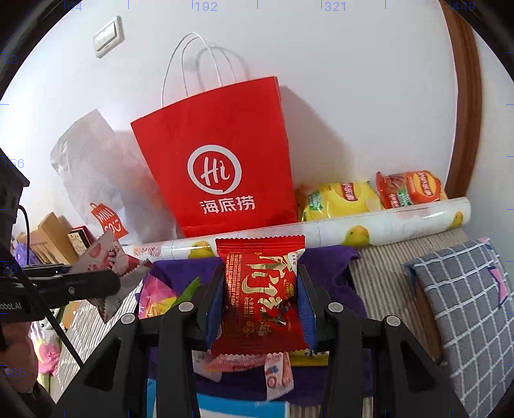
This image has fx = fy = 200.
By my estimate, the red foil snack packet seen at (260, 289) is 100 millimeters from the camera.
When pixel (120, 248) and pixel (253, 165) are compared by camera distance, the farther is pixel (253, 165).
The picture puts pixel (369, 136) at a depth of 344 millimeters.
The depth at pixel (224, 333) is 93 millimeters.
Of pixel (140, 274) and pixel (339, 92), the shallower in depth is pixel (140, 274).
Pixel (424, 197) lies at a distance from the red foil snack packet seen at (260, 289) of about 418 millimeters.
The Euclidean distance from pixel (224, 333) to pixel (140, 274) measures 84 millimeters.
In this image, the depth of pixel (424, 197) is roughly 315 millimeters.
